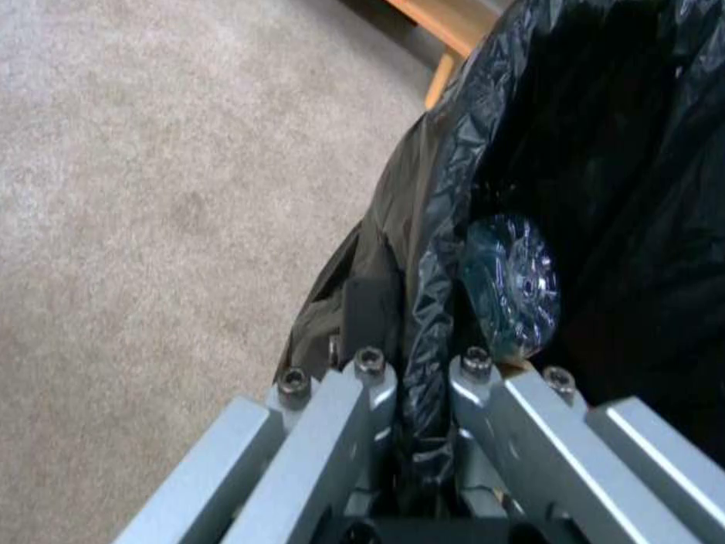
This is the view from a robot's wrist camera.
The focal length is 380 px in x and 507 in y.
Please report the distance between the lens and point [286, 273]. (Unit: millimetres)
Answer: Maybe 607 millimetres.
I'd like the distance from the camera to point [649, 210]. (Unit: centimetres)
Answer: About 17.7 centimetres.
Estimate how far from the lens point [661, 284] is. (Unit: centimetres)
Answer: The depth is 18.4 centimetres.
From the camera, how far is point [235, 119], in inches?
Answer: Estimated at 28.8 inches.
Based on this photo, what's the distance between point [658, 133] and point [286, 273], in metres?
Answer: Around 0.514 metres, point to point.
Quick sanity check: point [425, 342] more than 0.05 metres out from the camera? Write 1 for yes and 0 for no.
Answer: 1
